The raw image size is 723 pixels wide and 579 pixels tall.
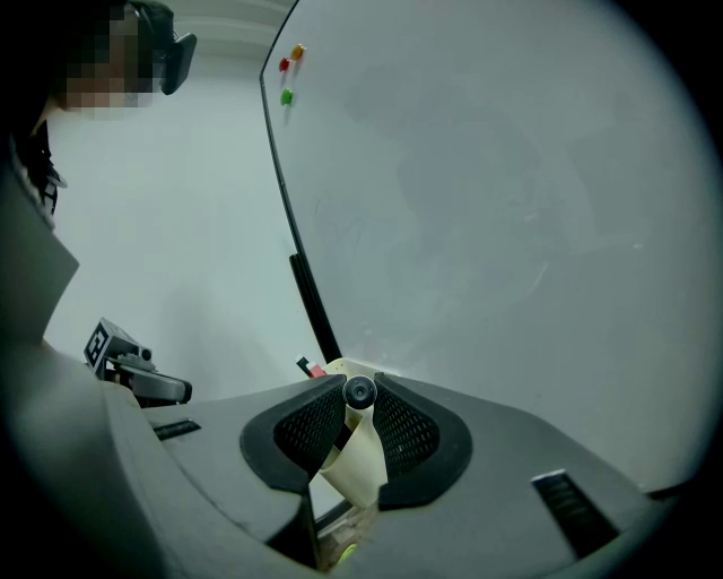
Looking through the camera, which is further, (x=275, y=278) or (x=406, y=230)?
(x=275, y=278)

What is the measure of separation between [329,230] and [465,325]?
14.8 cm

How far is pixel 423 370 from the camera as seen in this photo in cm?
12.6

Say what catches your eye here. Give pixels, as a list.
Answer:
- box [359,469]

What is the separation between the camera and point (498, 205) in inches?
2.48

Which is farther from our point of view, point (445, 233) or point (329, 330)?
point (329, 330)

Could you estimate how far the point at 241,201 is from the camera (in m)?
0.344

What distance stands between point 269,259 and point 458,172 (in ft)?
1.039

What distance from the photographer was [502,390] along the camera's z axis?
7.9 cm

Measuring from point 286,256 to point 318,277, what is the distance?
0.101m

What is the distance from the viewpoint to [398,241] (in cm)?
11.2

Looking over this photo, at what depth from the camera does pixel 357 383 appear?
3.72 inches

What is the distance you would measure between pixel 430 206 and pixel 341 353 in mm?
209

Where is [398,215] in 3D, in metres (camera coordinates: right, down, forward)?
(0.024, -0.048, 0.106)

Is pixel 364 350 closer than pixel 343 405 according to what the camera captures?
No

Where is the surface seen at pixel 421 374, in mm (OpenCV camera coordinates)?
(49, 72, 128)

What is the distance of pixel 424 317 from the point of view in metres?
0.113

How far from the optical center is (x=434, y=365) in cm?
11.6
